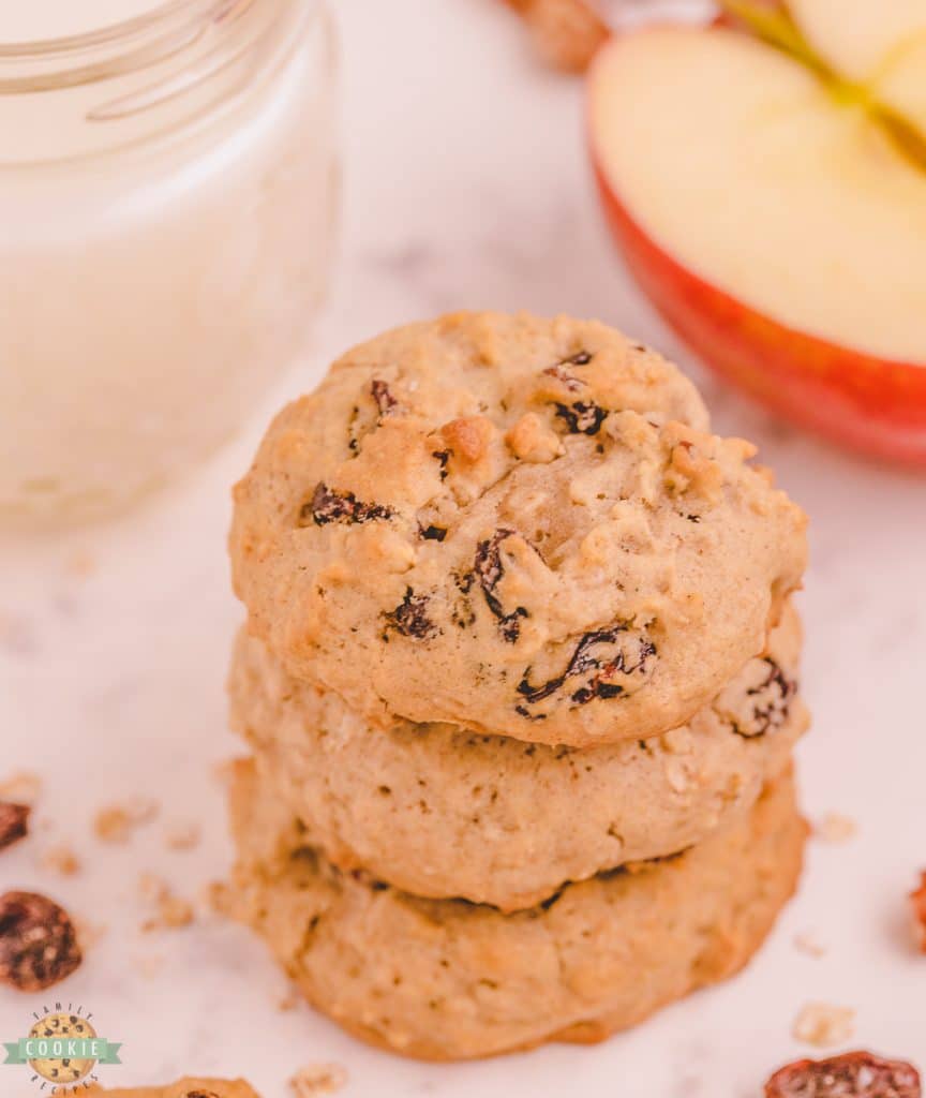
Prompt: how wide the stack of cookie @ (510, 686) is, in centimeters? Leave out the unit.
Response: 6

Prompt: I'm curious how wide the top cookie @ (511, 533) is. I need it in centimeters. Leave out the unit.
Response: 6

Prompt: What length does the bottom cookie @ (512, 954) have, in centimeters? Leave out the unit.
Response: 6

